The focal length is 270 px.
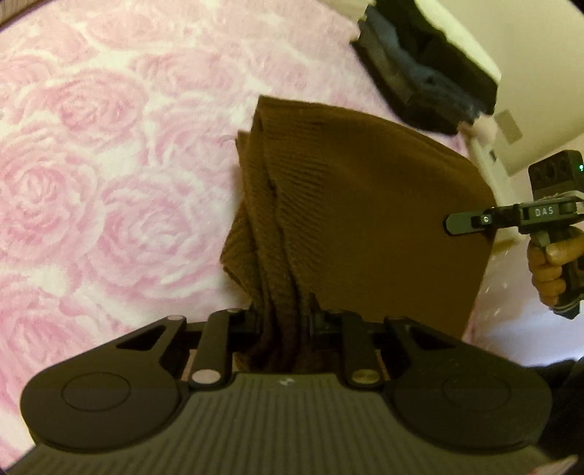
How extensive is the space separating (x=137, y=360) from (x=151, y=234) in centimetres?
16.3

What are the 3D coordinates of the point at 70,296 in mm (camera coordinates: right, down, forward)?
(-165, 44, 154)

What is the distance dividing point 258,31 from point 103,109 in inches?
13.04

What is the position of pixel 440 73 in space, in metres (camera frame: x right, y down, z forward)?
(0.289, -0.314, 0.402)

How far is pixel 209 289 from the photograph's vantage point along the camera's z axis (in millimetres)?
214

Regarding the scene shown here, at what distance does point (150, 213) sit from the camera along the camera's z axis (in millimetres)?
209

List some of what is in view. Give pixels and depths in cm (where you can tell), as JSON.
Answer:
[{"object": "brown knit garment", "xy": [365, 219]}, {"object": "pink rose blanket", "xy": [91, 175], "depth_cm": 19.0}]

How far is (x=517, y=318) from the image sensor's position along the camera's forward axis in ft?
2.124

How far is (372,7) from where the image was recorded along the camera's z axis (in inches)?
17.25

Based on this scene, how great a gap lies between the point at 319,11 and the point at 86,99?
0.699 metres

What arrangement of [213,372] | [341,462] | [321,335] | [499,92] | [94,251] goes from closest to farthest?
[341,462], [213,372], [321,335], [94,251], [499,92]

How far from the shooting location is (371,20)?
451 millimetres

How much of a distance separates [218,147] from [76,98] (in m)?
0.177

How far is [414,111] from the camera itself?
0.472 m

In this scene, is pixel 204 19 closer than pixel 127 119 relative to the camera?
No

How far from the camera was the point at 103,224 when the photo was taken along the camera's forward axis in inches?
7.28

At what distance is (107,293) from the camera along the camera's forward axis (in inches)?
6.73

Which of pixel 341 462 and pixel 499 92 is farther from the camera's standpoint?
pixel 499 92
